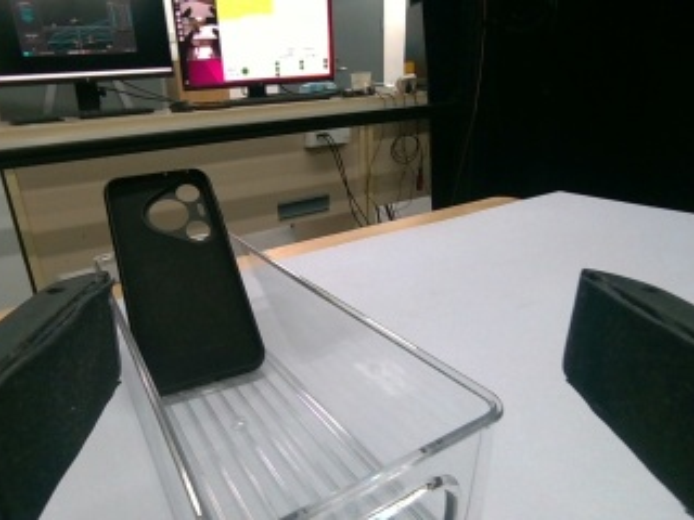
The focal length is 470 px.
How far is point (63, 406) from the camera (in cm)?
7.1
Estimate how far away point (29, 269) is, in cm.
135.3
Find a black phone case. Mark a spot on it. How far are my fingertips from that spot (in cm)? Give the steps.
Where the fingertips would meet: pixel (333, 286), depth: about 11.2 cm
Black phone case: pixel (187, 304), depth: about 31.0 cm
Ahead = object depth - fingertip depth = 31.0 - 11.2 = 19.8 cm
Right of the fingertips: about -7.7 cm
Down from the fingertips: about 2.4 cm
Total distance = sqrt(ahead^2 + right^2 + down^2) = sqrt(19.8^2 + (-7.7)^2 + 2.4^2) = 21.4 cm
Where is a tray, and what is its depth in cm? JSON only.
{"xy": [341, 434], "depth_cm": 24.3}
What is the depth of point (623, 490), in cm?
20.0
